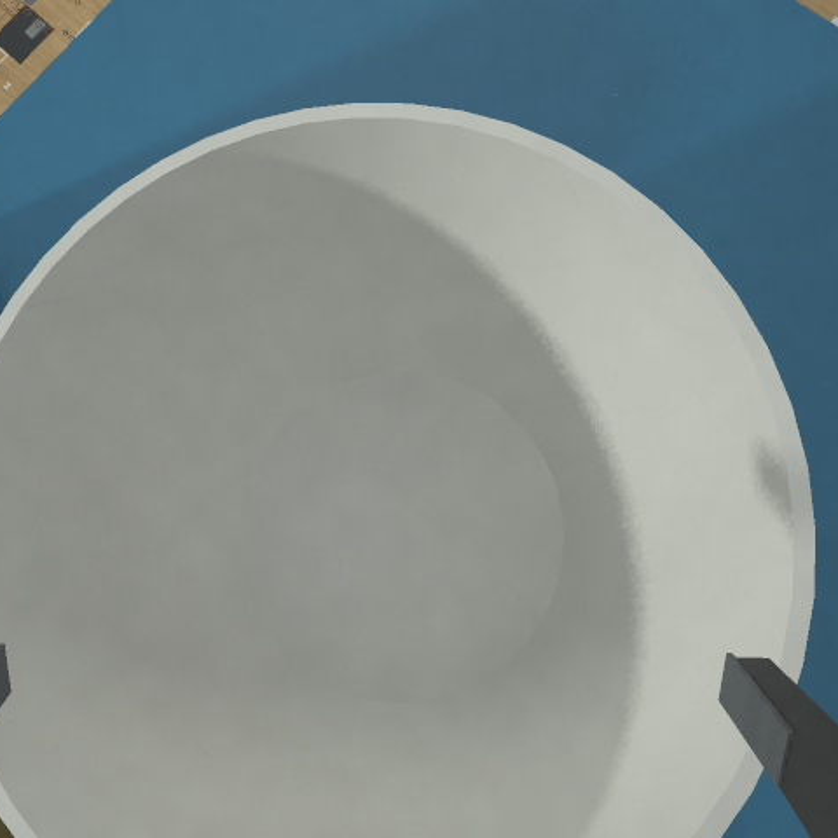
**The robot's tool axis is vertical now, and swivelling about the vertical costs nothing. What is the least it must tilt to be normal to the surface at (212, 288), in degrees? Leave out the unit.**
71

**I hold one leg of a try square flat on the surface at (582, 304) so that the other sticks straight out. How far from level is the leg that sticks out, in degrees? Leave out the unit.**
19

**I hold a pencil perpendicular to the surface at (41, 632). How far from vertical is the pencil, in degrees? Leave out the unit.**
78

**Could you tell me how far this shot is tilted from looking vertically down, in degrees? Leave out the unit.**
13

